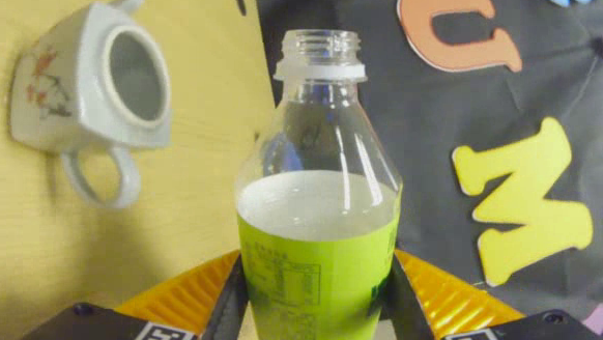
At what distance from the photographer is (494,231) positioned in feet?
1.884

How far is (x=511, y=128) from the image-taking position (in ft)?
1.968

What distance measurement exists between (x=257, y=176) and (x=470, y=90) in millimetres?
667

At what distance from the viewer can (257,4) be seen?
72.2 cm

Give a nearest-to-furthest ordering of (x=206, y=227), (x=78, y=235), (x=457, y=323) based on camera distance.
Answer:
1. (x=457, y=323)
2. (x=78, y=235)
3. (x=206, y=227)

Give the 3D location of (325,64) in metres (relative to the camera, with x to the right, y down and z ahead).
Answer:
(0.008, -0.037, 0.098)

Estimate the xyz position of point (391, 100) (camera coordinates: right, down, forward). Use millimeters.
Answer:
(185, -160, 646)

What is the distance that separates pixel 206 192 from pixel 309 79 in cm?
22.1

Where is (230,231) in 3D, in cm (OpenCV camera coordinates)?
(-6.8, 7.0, 31.2)

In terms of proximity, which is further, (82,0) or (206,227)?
(206,227)

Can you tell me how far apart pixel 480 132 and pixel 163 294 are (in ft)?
2.197

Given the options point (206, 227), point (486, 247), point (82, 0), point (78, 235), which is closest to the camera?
point (78, 235)

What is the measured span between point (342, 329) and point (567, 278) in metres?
0.722

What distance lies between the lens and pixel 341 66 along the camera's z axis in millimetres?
98

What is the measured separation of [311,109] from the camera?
0.104 metres

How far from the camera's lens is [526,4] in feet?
2.075

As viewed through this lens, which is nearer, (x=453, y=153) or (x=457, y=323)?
(x=457, y=323)

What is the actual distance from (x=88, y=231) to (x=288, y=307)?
11.6cm

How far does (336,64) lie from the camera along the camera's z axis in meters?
0.098

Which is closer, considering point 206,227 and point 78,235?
point 78,235

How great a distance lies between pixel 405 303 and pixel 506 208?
602mm

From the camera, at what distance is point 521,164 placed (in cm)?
58.4

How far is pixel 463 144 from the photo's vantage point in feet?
2.006
